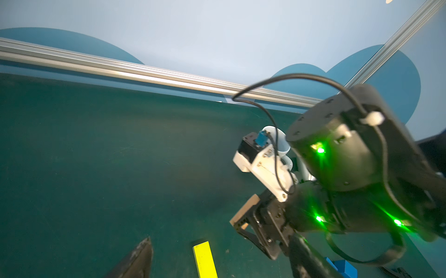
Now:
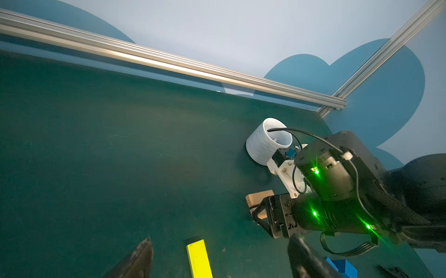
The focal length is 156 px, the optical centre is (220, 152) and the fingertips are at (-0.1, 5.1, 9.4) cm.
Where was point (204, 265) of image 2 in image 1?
[209, 265]
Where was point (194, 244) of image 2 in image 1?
[200, 245]
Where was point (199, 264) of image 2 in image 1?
[204, 264]
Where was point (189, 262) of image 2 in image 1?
[196, 262]
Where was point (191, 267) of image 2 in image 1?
[198, 266]
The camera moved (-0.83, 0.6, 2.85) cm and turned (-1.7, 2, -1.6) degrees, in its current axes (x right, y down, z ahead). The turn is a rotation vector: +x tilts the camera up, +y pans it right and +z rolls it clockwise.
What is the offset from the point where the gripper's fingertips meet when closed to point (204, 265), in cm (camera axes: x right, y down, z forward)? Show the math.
Match in image 1: (209, 265)
Lens distortion: small
Without the rotation = (209, 265) rotated by (1.7, -2, 1.6) degrees = (201, 258)
Disparity in y = 258 - 265 = -7 px, too small to triangulate
Estimated depth ≈ 25.3 cm
Right of the camera ≈ -2.5 cm
Down from the camera ≈ 16.9 cm
From the fingertips = (right, down, depth) - fingertips = (-2.5, 16.9, 25.3) - (-0.1, 5.1, 9.4) = (-2.4, 11.8, 15.9) cm
Between the fingers? no
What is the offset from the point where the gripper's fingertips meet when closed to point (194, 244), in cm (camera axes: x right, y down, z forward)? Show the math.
Match in image 1: (200, 245)
Lens distortion: small
Without the rotation = (200, 245) rotated by (1.7, -2, 1.6) degrees = (192, 239)
Disparity in y = 239 - 244 = -5 px, too small to triangulate
Estimated depth ≈ 26.6 cm
Right of the camera ≈ -4.3 cm
Down from the camera ≈ 14.5 cm
From the fingertips = (right, down, depth) - fingertips = (-4.3, 14.5, 26.6) - (-0.1, 5.1, 9.4) = (-4.2, 9.4, 17.2) cm
Between the fingers? no
